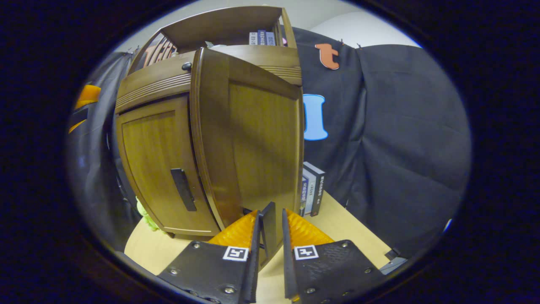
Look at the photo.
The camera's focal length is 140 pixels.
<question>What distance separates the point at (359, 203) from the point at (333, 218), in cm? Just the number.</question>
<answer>48.7</answer>
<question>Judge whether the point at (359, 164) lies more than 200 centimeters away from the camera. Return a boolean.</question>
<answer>False</answer>
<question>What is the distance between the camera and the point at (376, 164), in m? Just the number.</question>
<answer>0.628</answer>
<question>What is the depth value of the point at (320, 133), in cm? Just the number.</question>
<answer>67.1</answer>
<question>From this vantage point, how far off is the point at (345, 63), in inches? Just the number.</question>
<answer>23.2</answer>
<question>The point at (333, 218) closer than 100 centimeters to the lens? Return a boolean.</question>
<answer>True</answer>
